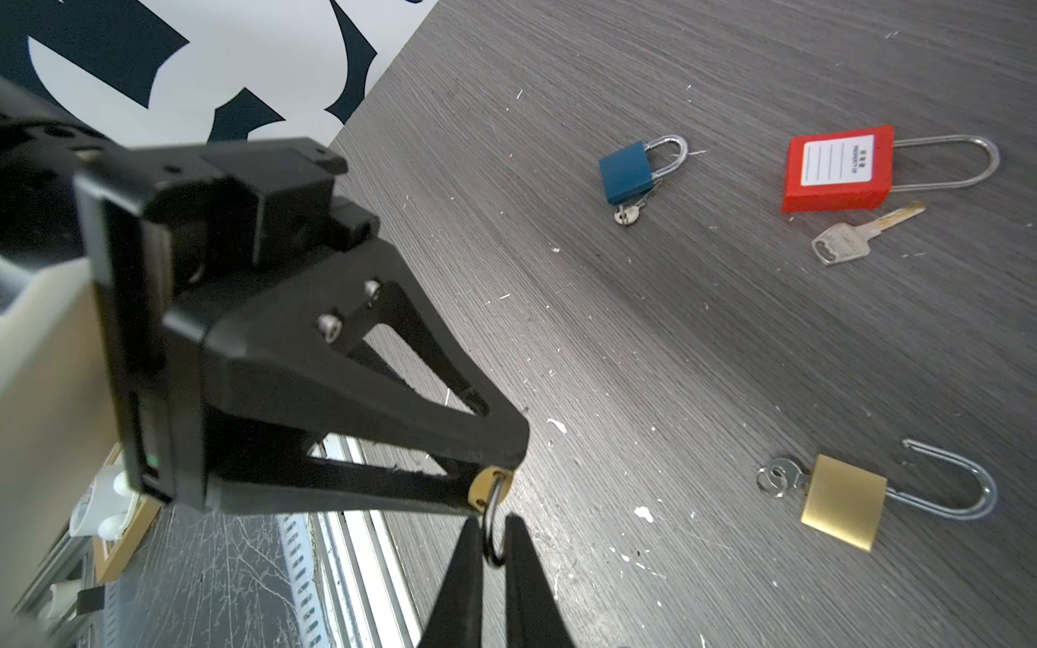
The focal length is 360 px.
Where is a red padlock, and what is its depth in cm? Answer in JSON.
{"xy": [840, 165], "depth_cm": 20.8}
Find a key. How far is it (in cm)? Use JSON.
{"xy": [840, 244], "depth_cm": 21.2}
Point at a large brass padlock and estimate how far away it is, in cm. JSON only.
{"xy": [848, 493], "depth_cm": 18.2}
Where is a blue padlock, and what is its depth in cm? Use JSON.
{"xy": [628, 176], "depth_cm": 27.8}
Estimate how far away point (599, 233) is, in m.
0.29
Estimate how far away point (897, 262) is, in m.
0.20
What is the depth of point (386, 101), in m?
0.49
